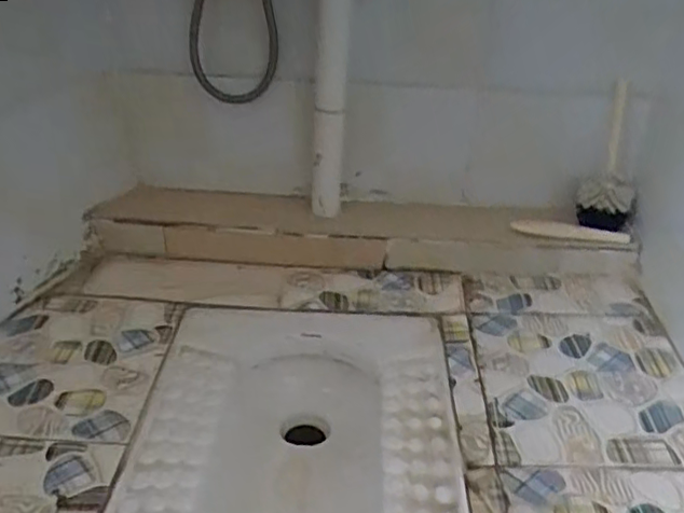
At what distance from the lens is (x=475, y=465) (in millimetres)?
822

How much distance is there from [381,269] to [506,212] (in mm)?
252

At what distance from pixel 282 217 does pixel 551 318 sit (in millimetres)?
485

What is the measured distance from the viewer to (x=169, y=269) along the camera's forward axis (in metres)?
1.147

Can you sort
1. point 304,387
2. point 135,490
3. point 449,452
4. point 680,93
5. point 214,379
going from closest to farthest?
point 135,490
point 449,452
point 214,379
point 304,387
point 680,93

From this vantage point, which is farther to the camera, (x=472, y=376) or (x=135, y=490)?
(x=472, y=376)

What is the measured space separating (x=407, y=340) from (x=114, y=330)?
1.422 ft

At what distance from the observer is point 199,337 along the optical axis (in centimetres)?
103.0

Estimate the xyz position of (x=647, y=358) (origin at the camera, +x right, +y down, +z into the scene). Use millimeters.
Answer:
(458, 153, 1010)

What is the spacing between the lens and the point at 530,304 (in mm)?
1128

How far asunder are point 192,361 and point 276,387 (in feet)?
0.484

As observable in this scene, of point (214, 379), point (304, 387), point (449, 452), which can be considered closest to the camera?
point (449, 452)

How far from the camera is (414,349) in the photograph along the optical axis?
1014mm

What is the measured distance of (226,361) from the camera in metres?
0.970

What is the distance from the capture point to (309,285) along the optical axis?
3.823ft

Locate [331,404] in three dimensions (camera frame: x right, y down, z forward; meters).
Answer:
(-0.016, 0.228, 1.037)

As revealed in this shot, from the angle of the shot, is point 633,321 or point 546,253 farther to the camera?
point 546,253

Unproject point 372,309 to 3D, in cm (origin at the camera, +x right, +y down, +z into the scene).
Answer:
(5.1, 8.8, 111.4)

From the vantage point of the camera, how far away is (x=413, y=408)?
2.969 ft

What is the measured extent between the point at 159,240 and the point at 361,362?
409mm

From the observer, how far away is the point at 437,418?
888mm

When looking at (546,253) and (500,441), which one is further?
(546,253)

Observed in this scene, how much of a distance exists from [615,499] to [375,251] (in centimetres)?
58.8
